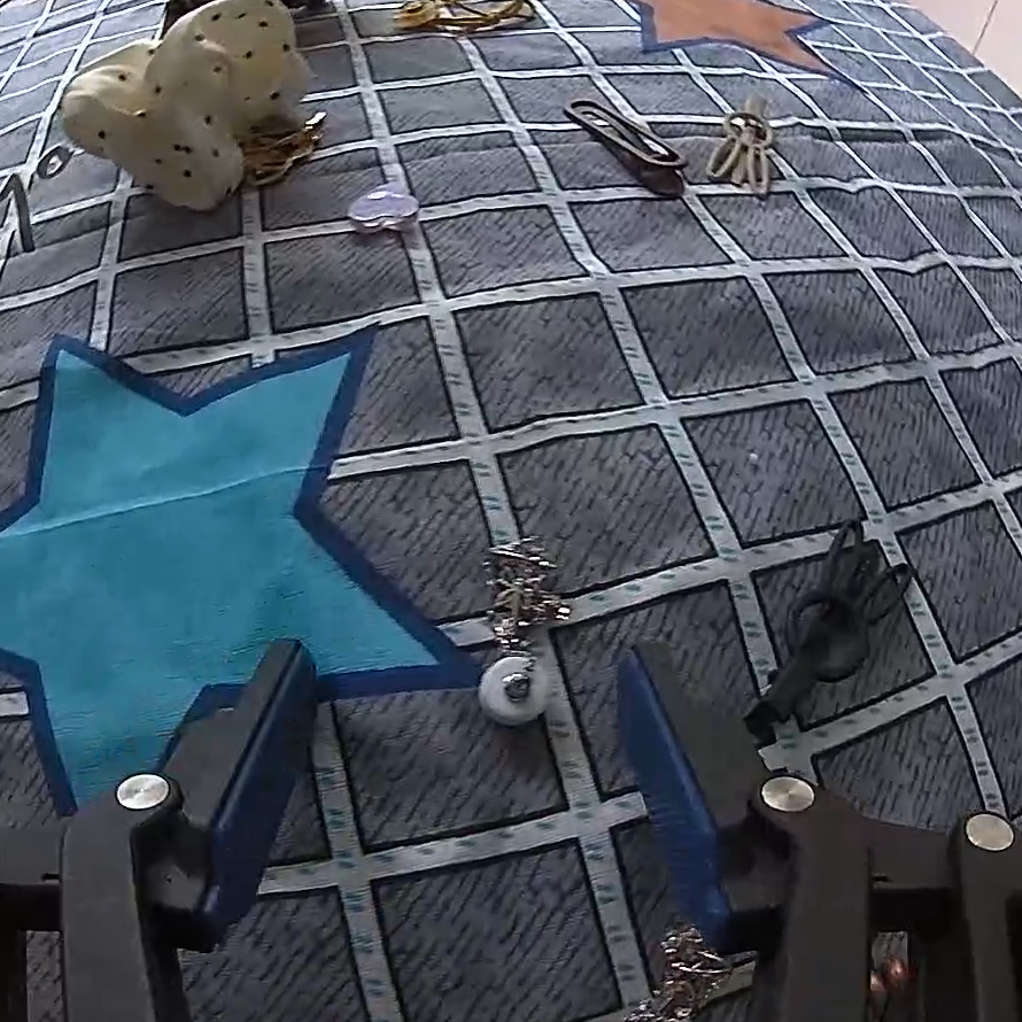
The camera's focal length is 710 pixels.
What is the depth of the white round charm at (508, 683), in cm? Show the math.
Actual size ≈ 1.3 cm
Endpoints: (498, 660), (527, 723)
Size in pixels = √((527 − 498)² + (723 − 660)²) = 69 px
Depth = focal length × actual size / size in pixels = 710 × 1.3 / 69 = 13.4 cm
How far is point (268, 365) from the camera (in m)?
0.159
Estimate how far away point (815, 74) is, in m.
0.250
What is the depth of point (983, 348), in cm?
17.1
